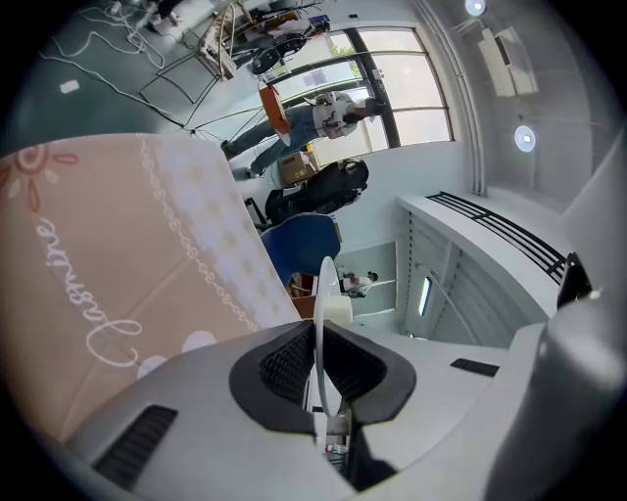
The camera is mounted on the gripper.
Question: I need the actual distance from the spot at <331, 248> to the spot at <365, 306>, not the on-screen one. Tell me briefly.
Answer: Roughly 4923 mm.

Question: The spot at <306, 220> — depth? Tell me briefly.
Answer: Its depth is about 880 mm.

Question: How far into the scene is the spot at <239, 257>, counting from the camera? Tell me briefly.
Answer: It's about 287 mm away.

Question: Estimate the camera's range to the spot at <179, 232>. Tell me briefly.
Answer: The depth is 169 mm.

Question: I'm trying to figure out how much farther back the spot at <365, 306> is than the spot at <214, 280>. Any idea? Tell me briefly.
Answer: About 4860 mm further away.

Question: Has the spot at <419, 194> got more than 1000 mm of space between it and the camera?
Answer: yes

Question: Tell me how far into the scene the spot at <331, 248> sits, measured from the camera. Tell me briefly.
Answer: I'd estimate 1004 mm.

